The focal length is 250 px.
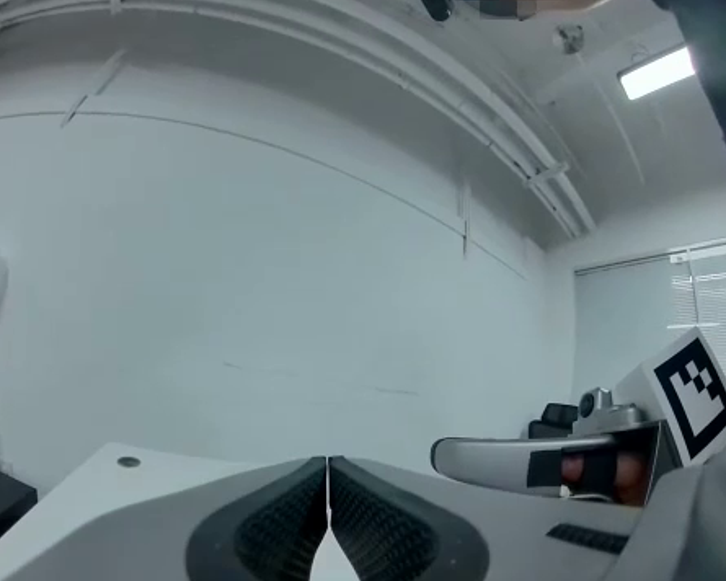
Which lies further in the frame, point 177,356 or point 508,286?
point 508,286

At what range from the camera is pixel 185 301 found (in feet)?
2.69

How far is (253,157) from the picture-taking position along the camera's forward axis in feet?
3.57

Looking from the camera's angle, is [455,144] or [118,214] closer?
[118,214]

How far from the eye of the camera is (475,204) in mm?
1875

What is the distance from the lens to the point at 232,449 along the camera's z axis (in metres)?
0.77

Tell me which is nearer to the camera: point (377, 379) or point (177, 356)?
point (177, 356)

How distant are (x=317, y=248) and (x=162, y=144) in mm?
915

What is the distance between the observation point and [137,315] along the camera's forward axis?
71.6cm

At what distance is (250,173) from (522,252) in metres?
2.24

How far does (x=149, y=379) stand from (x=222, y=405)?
12.28 inches

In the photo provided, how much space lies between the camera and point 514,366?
176.7 centimetres

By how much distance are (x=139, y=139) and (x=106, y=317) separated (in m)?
0.86

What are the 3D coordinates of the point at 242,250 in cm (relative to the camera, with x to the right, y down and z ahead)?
(-50.3, -18.3, 97.4)

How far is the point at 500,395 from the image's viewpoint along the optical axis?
1.62 m

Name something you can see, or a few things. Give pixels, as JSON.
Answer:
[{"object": "table", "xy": [84, 506]}]

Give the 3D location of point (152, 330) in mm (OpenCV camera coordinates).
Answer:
(-801, 125, 734)

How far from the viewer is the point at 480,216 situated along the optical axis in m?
1.87
